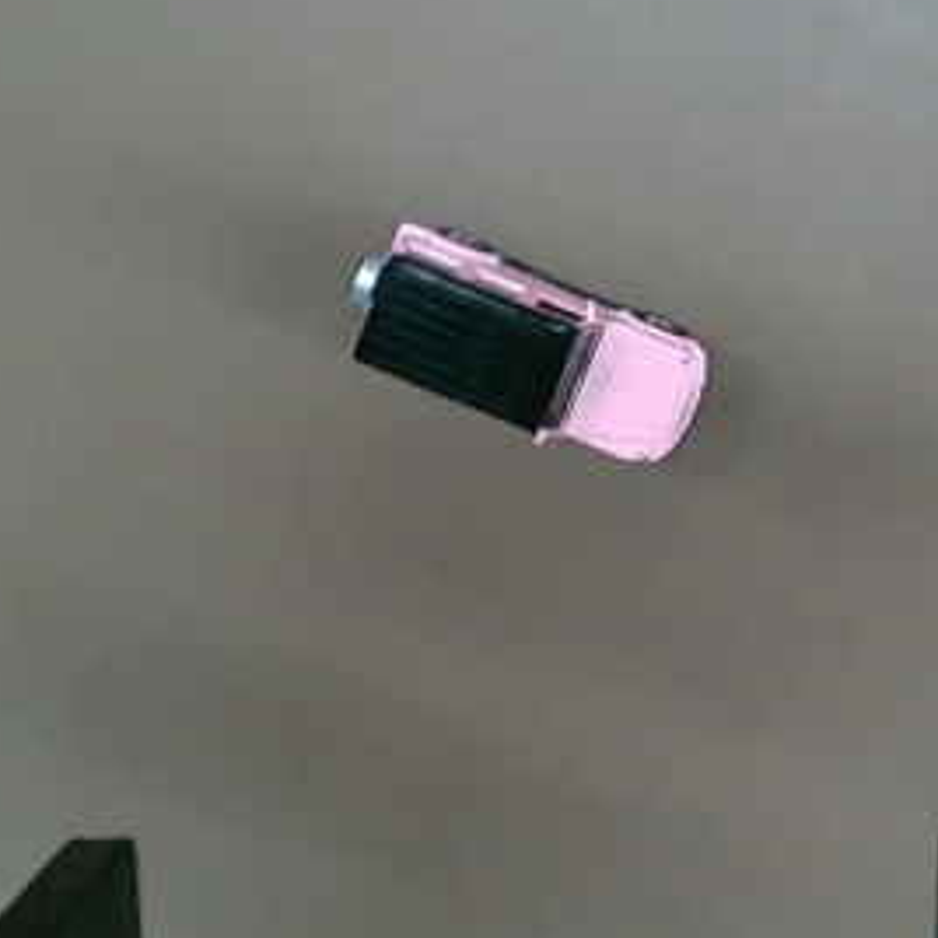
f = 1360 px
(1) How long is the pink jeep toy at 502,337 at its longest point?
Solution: 130 mm
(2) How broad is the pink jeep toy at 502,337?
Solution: 53 mm
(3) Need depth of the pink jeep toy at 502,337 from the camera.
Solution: 468 mm
